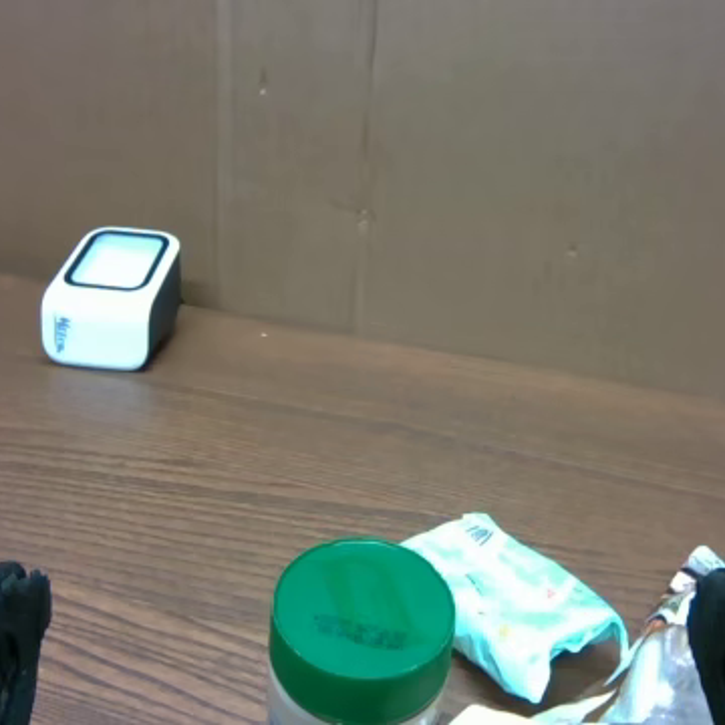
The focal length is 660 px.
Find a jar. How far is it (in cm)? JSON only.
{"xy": [361, 613], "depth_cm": 22.4}
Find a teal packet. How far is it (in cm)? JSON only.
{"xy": [532, 615], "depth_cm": 30.3}
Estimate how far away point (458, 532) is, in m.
0.366
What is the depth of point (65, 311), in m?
0.526
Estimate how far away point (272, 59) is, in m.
0.573
